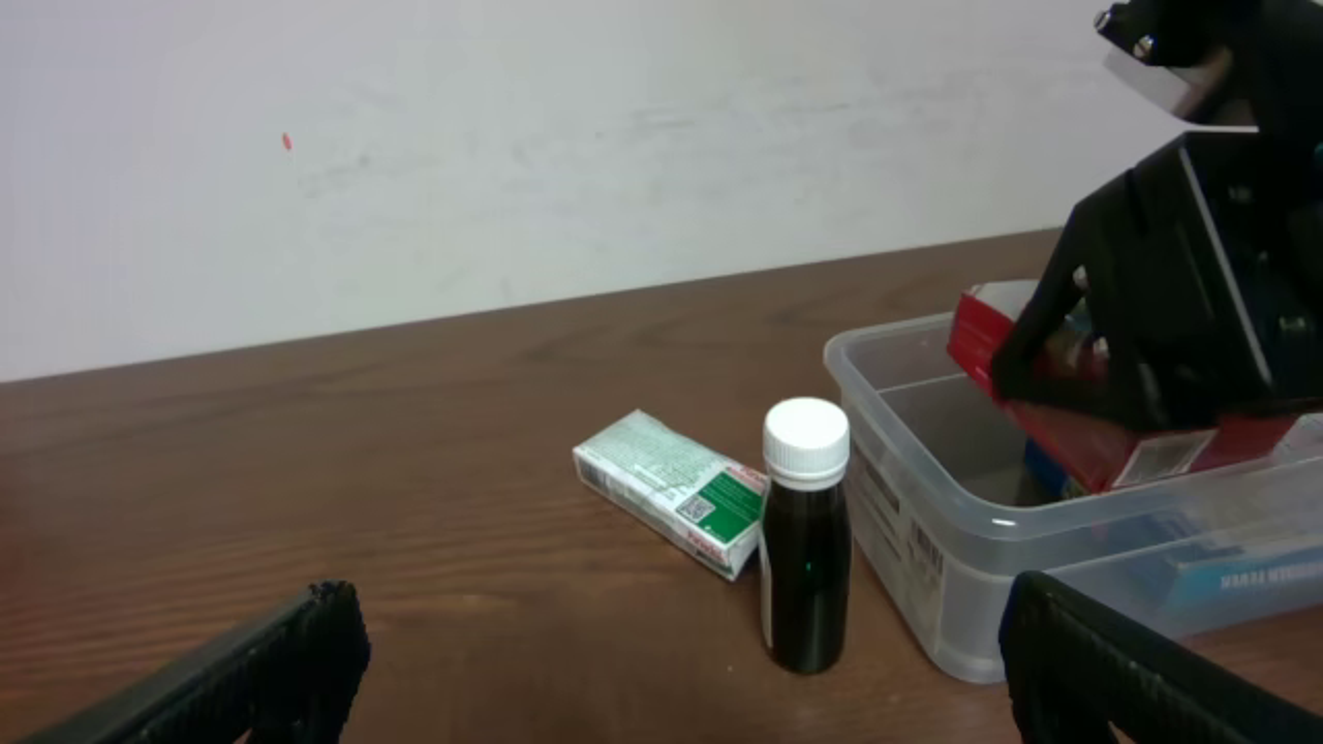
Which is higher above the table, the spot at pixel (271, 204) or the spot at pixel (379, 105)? the spot at pixel (379, 105)
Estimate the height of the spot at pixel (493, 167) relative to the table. about 13 centimeters
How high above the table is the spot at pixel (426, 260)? about 6 centimeters
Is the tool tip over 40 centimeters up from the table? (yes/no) no
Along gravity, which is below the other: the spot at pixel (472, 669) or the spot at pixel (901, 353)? the spot at pixel (472, 669)
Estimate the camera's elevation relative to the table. about 25 centimeters
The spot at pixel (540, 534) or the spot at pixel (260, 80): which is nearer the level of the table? the spot at pixel (540, 534)
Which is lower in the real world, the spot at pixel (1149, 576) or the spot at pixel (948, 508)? the spot at pixel (1149, 576)
